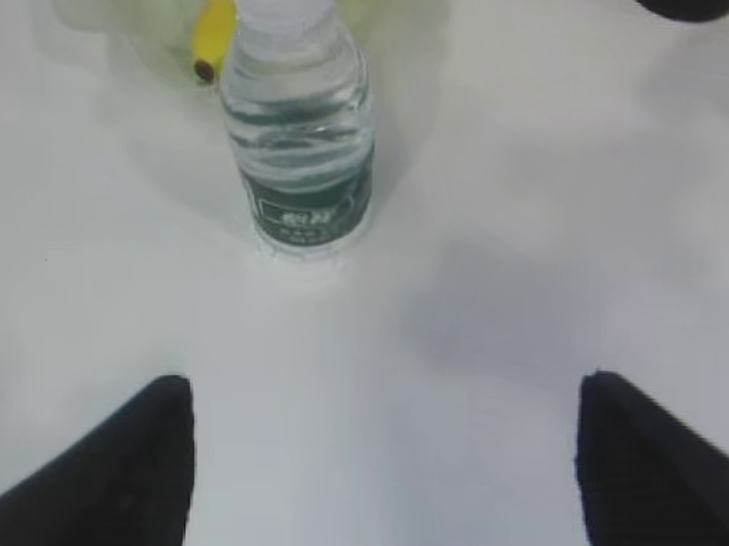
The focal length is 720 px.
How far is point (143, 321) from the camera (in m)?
0.352
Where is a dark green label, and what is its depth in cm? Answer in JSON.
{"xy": [319, 218], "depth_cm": 31.5}
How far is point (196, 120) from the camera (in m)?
0.404
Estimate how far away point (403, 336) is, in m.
0.351
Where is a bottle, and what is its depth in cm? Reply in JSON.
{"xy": [295, 98], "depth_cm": 25.4}
